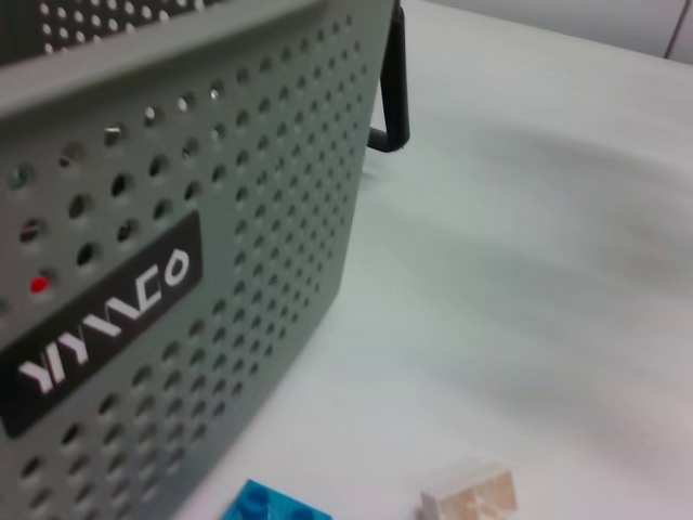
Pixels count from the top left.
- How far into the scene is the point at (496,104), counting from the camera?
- 54.6 centimeters.
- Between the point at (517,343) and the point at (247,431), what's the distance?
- 13.1 centimeters.
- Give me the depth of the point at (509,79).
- 60.0 centimeters.
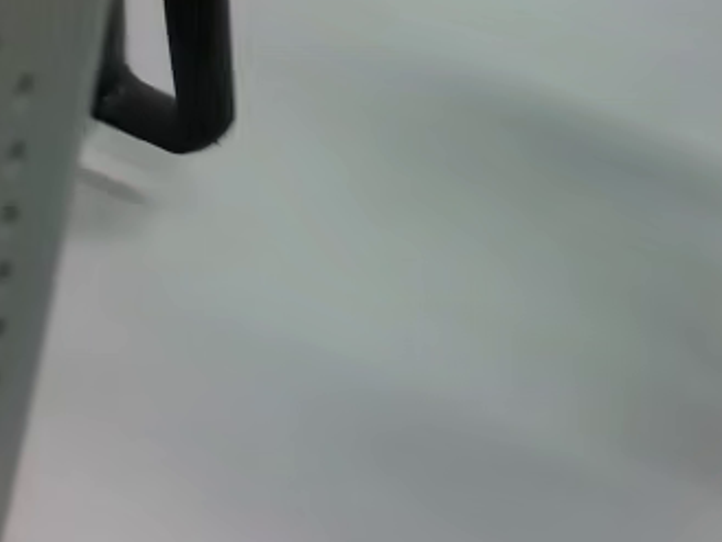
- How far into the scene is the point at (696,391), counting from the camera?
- 35.1 centimeters.
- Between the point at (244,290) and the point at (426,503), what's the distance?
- 8.0 centimeters.
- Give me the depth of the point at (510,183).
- 41.7 centimeters.
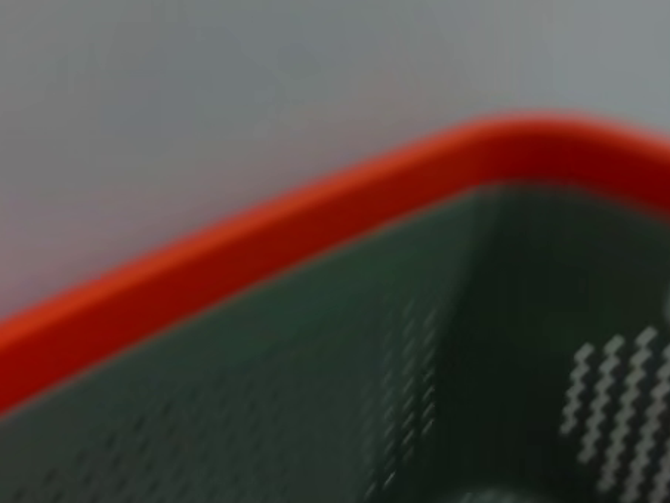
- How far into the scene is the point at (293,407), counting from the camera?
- 31.5 centimeters.
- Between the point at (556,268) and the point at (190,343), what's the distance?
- 14.4 centimeters.
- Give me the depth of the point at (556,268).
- 33.7 centimeters.
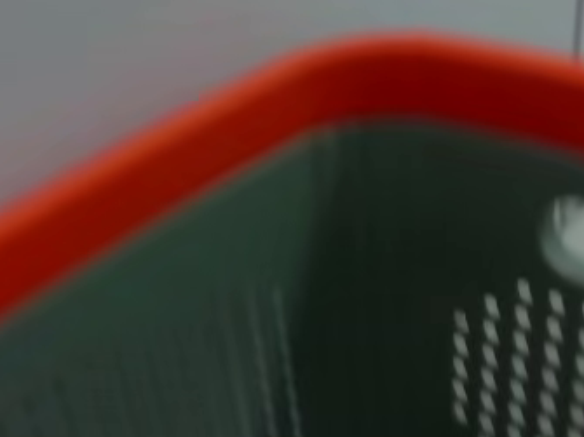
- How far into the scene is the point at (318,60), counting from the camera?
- 31.8 centimeters.
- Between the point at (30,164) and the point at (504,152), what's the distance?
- 13.7 centimeters.
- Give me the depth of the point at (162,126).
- 29.3 centimeters.
